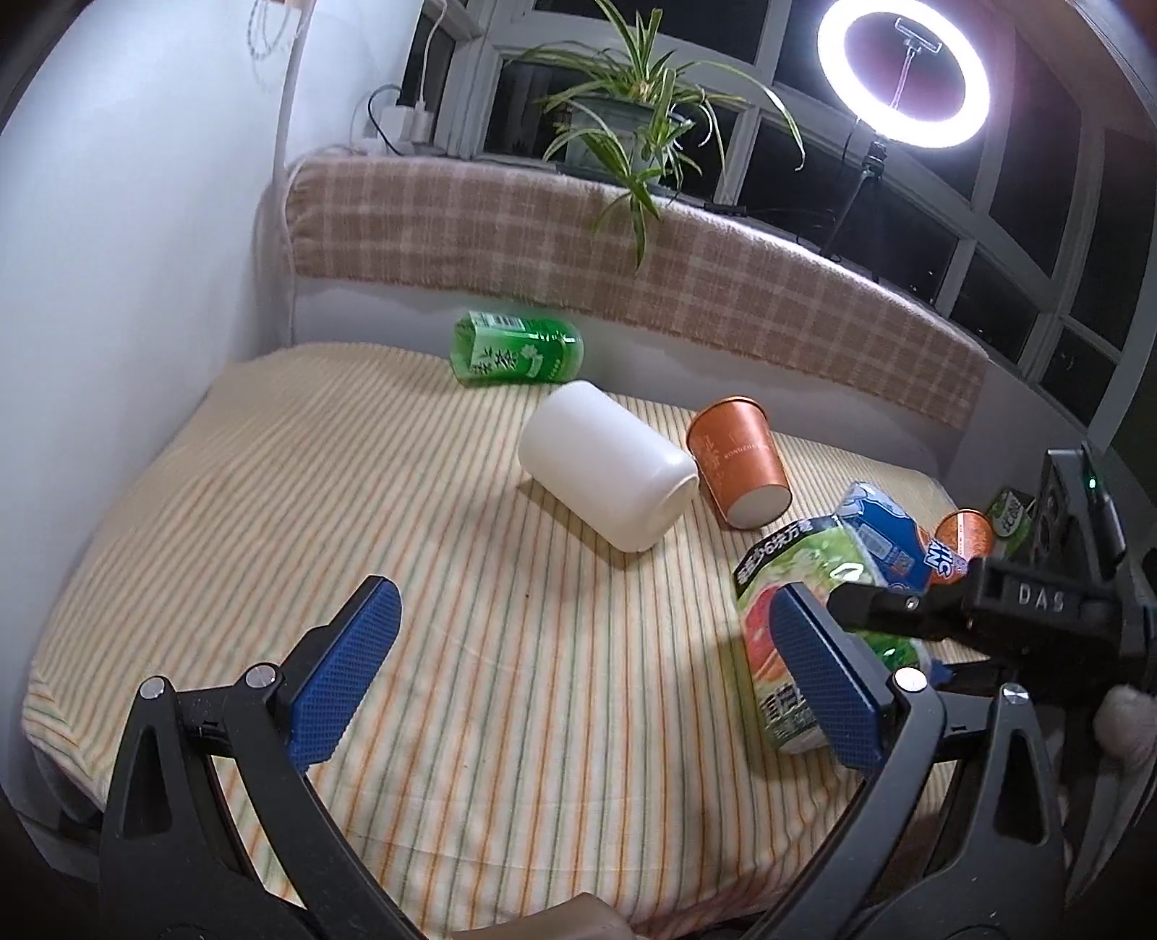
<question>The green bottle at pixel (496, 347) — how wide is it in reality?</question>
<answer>61 mm</answer>
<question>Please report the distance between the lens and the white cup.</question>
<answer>244 mm</answer>
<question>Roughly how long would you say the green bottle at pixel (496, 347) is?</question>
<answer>122 mm</answer>
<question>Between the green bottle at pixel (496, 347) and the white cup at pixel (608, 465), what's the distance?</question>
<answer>185 mm</answer>
